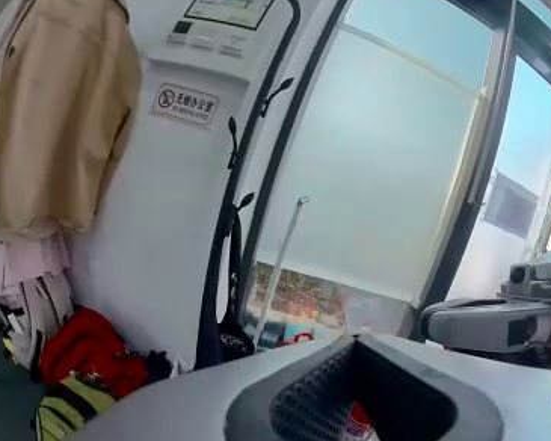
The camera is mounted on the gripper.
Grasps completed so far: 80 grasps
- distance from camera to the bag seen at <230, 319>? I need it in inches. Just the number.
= 26.6
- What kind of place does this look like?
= It looks like an office with white walls and big windows.
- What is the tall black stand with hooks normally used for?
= It is normally used for hanging up coats, hats and bags.
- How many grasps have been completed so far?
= 80 grasps
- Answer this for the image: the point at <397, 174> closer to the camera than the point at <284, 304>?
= yes
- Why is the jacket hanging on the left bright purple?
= It isn't purple; it's tan.
